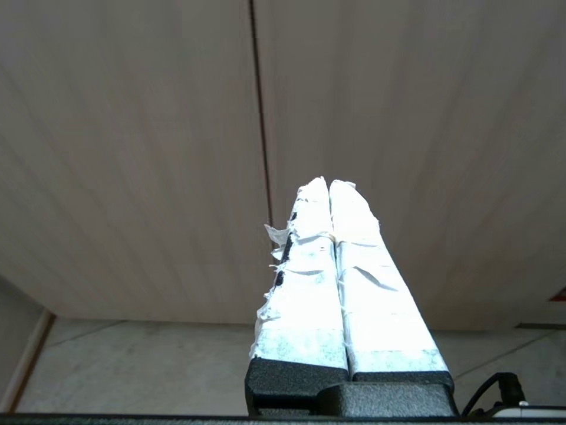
How far does the camera sit from the ribbed door at (448, 147), in centimeters? Number only.
33.4
From where this photo was taken, how far away is point (9, 81), in centimeters? Number only.
30.7
i need the depth for point (109, 187)
Answer in centimeters. Number only.
40.4
